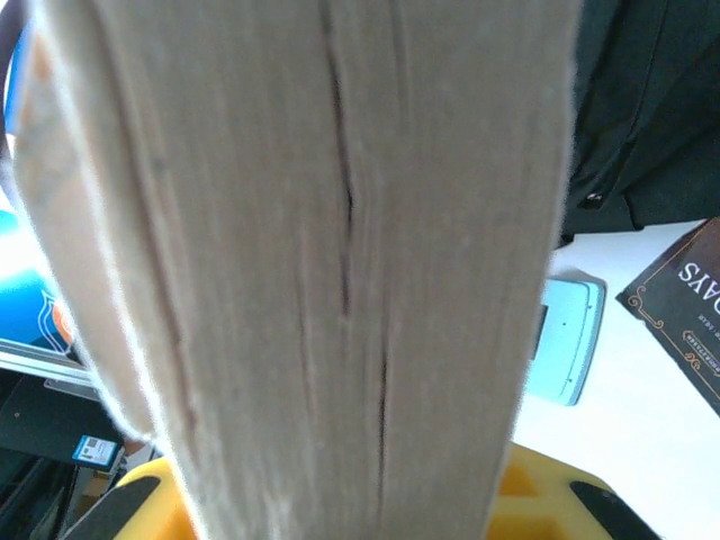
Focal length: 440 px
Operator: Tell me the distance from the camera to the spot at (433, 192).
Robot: About 4.7cm.
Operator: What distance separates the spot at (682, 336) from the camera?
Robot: About 31.1cm.
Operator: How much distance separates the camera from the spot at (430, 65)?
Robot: About 4.5cm.
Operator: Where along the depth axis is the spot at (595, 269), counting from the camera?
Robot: About 42.4cm.
